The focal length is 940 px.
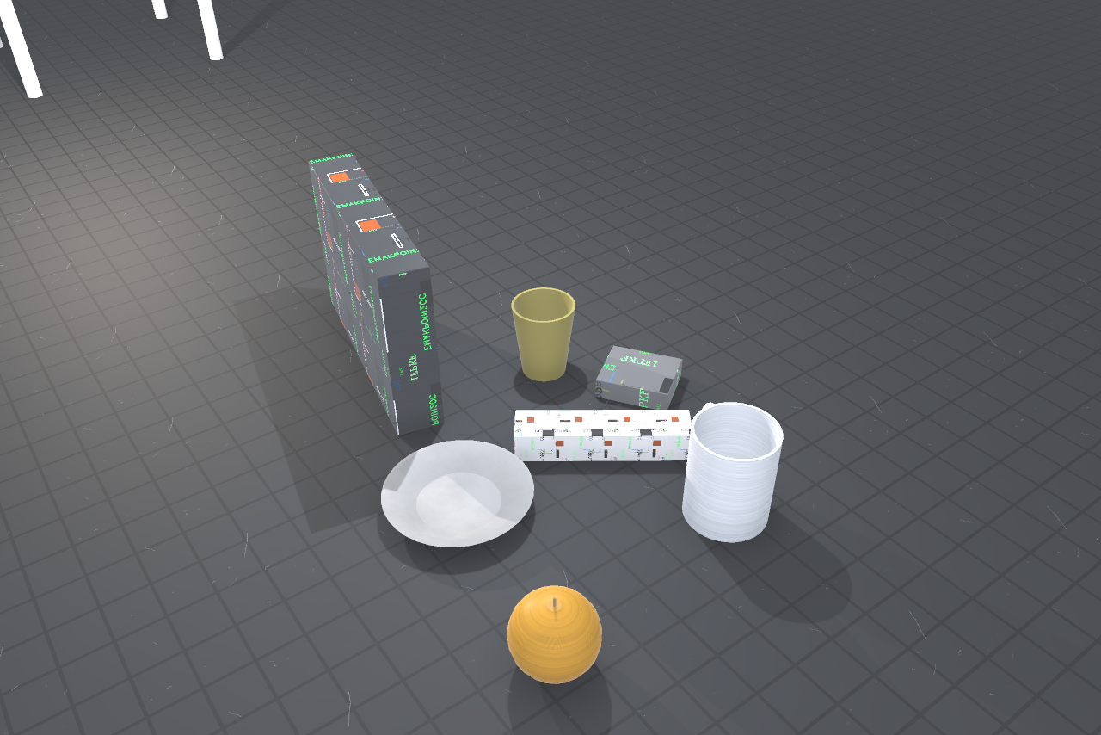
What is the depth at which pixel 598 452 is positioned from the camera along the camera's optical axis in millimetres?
1027

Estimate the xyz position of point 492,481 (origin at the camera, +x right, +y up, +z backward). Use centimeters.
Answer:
(-6.2, -12.1, -100.4)

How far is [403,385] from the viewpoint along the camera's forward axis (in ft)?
3.391

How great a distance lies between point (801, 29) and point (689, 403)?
58.29 inches

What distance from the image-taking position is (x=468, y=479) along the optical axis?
1.007 metres

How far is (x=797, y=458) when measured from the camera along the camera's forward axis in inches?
40.86

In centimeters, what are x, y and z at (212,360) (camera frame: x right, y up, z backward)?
(-42.6, 0.9, -118.9)

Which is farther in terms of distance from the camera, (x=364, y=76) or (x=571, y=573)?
(x=364, y=76)

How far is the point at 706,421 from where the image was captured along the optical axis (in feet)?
3.104

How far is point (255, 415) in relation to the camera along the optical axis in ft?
3.614

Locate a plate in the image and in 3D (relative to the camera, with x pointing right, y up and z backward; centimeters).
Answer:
[457, 493], at (-9.8, -13.2, -99.0)

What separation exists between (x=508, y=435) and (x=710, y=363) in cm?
28.1

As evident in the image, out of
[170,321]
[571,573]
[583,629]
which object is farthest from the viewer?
[170,321]

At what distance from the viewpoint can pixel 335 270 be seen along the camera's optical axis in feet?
3.919

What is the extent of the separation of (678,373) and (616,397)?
82 millimetres

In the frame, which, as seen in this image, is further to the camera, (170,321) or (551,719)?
(170,321)

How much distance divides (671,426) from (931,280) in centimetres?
54.7

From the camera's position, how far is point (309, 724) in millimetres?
780
